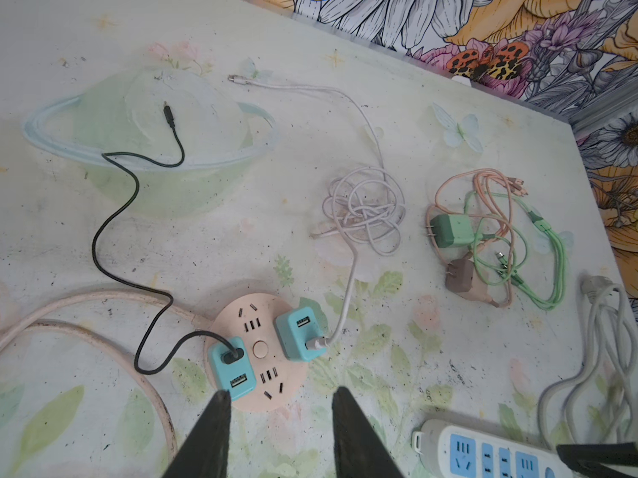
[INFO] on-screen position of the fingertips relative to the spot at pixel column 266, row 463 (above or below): Above
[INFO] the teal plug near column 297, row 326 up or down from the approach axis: Down
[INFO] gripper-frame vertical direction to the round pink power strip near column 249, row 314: Down
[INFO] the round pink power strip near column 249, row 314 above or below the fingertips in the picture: Above
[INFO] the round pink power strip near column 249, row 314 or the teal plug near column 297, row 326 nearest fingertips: The teal plug
